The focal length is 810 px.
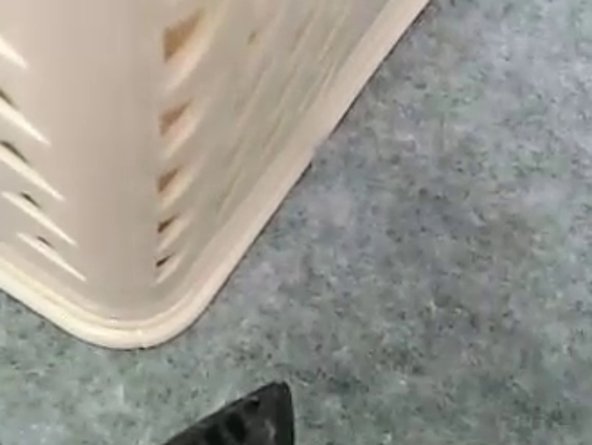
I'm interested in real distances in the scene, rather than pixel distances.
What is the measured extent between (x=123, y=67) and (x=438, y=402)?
0.10m

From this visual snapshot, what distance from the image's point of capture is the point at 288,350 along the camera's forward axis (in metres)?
0.16

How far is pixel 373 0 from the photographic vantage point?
0.16 m

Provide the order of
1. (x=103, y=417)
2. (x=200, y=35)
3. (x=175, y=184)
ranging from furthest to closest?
(x=103, y=417)
(x=175, y=184)
(x=200, y=35)

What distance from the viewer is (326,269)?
0.549 feet

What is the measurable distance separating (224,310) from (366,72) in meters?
0.07

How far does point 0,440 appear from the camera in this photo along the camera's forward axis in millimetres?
145

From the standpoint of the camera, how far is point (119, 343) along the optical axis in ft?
0.50

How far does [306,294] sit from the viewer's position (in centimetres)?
16.5

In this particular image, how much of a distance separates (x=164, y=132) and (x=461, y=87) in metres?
0.11

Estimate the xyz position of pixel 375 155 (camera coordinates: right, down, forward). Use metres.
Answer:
(0.018, -0.015, 0.181)

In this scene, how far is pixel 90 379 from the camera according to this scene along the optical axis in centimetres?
15.2

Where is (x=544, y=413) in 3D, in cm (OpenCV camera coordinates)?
(5.0, 3.8, 16.1)

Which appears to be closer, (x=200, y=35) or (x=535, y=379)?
(x=200, y=35)

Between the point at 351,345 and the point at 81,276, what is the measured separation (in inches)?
2.17

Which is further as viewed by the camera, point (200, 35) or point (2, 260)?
point (2, 260)

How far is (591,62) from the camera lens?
20.0 cm

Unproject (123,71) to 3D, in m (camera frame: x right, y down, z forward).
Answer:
(-0.017, -0.015, 0.084)

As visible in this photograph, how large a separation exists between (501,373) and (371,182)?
49 mm

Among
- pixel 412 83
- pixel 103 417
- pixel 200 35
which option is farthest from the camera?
pixel 412 83

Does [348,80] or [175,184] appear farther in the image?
[348,80]

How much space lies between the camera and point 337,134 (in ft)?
0.59

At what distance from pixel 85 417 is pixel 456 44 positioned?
120 mm
